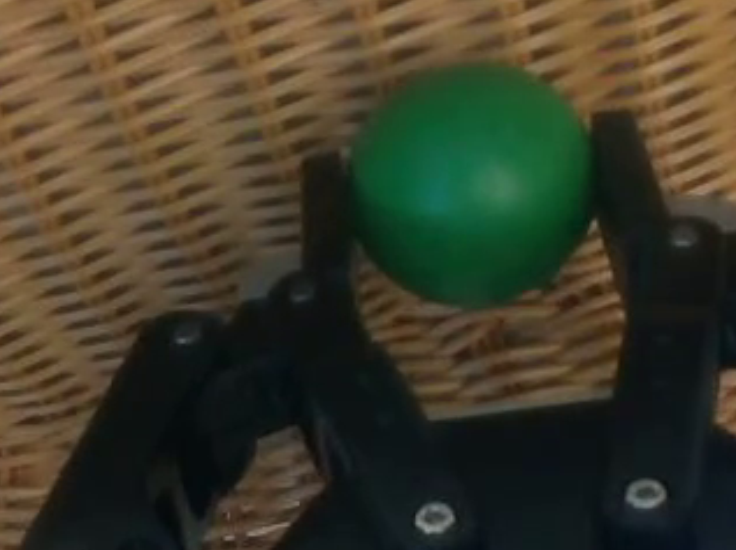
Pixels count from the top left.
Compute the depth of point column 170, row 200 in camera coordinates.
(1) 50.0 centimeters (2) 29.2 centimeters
2
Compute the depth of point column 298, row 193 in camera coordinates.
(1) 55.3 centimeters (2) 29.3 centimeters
2
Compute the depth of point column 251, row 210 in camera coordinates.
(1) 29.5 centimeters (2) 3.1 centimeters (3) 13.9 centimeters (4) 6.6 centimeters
1
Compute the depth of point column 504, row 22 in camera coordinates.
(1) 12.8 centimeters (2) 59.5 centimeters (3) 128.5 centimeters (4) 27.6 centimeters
4
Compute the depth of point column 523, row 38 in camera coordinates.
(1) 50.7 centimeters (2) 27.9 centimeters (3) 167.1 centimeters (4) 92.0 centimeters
2
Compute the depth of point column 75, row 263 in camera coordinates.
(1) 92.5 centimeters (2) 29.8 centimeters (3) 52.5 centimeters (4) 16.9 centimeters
2
